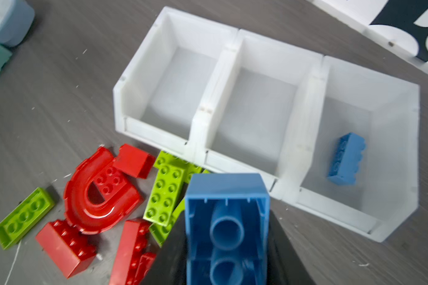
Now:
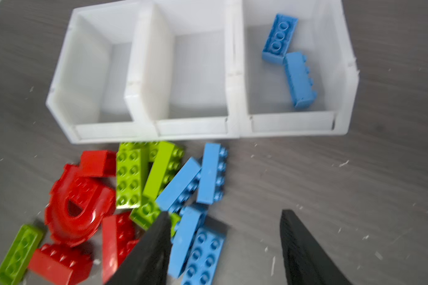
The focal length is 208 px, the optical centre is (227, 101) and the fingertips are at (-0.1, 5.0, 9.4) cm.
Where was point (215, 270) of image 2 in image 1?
out of view
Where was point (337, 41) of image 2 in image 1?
[404, 158]
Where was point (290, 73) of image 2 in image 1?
[343, 151]
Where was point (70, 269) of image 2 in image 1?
[78, 258]
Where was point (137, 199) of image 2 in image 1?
[166, 217]
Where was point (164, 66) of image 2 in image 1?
[227, 96]
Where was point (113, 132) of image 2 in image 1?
[161, 140]
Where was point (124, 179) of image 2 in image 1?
[159, 192]
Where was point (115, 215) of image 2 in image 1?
[138, 223]
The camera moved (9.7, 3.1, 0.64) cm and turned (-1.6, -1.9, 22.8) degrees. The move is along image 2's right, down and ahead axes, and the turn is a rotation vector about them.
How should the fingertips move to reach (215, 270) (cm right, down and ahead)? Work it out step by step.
Same point in image 1: out of view, so can't triangulate
Depth ≈ 24.1 cm
Right of the camera ≈ -1.3 cm
Down from the camera ≈ 18.5 cm
Offset = (right, down, depth) − fingertips = (-1.3, 18.5, 24.1) − (-0.1, 5.0, 9.4) = (-1.2, 13.5, 14.7) cm
Would the fingertips close on that exact spot? no
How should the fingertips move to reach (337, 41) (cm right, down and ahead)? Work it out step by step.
Same point in image 1: (404, 158)
Lens distortion: small
With the camera's turn undone = (404, 158) rotated by (1.6, 1.9, -22.8) degrees = (423, 77)
Disparity in x = 423 − 337 = 86 px
Pixels from centre = 423 − 227 = 196 px
Depth = (focal length × move right − pixels from centre × move ahead) / disparity = (208 × 9.7 − 196 × 0.64) / 86 = (2017.6 − 125.44) / 86 = 1892.16 / 86 = 22.0 cm
Right of the camera ≈ 11.6 cm
Down from the camera ≈ -6.0 cm
Offset = (right, down, depth) − fingertips = (11.6, -6.0, 22.0) − (-0.1, 5.0, 9.4) = (11.7, -11.0, 12.6) cm
Would the fingertips close on that exact spot? no
